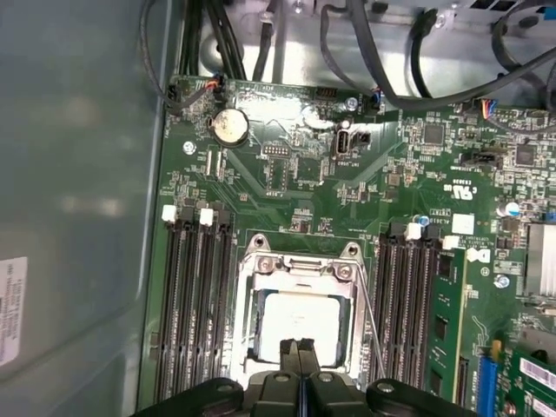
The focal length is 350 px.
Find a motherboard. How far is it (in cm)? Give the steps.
Pixel: (314, 204)
Opposite edges: (153, 242), (544, 270)
Apparent span = √((544 - 153)² + (270 - 242)²) = 392 px
Actual span ≈ 22.9 cm
Depth = focal length · actual span / apparent span = 350 · 22.9 / 392 = 20.4 cm
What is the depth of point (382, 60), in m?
0.224
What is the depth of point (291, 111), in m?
0.209
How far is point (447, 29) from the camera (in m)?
0.225
